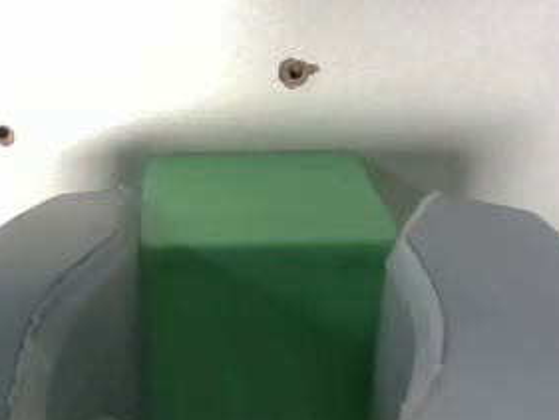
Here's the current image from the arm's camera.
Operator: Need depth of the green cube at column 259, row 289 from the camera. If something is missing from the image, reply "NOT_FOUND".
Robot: 0.112 metres.
